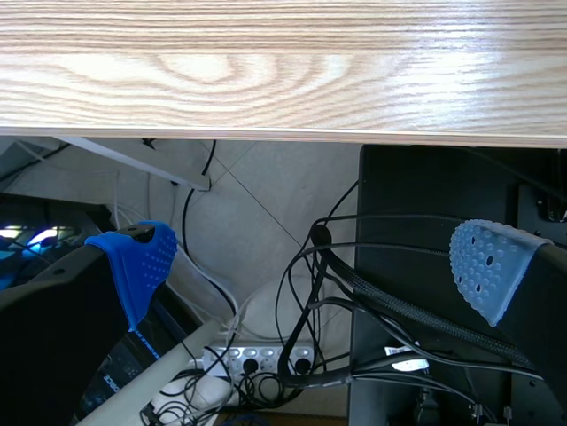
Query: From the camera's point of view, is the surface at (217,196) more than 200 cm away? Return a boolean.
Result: False
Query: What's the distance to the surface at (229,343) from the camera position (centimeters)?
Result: 90.6 cm
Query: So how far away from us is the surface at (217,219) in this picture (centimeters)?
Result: 93.9 cm
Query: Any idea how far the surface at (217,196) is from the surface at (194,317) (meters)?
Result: 0.327 m
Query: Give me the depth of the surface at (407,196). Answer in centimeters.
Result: 38.2 cm
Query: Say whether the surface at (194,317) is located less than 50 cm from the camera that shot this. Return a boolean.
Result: False
